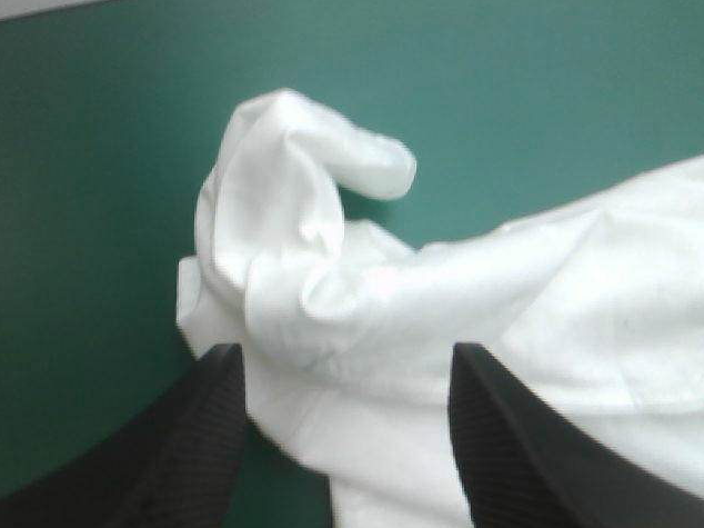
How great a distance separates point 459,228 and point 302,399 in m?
0.103

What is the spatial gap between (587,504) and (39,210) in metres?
0.240

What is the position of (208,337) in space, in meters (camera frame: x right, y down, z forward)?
(-0.056, 0.029, 0.216)

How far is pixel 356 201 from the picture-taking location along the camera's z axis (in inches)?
9.79

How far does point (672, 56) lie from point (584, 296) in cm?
14.5

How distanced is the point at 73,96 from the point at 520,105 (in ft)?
0.684

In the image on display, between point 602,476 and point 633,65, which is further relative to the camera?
point 633,65

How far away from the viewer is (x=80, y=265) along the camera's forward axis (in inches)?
9.18

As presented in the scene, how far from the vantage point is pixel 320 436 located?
21.5 cm

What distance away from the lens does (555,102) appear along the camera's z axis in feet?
0.877

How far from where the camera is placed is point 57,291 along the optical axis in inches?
9.08

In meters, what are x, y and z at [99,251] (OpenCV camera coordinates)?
(-0.108, -0.005, 0.235)

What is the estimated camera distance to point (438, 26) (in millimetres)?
270

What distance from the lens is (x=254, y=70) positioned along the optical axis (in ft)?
0.842

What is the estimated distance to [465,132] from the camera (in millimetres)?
260

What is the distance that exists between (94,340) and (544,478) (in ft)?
0.670

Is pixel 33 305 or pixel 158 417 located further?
pixel 33 305

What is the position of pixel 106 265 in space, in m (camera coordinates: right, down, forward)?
(-0.104, 0.000, 0.234)

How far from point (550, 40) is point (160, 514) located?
0.277 meters

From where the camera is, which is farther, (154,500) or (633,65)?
(633,65)

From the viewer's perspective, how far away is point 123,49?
0.253 meters
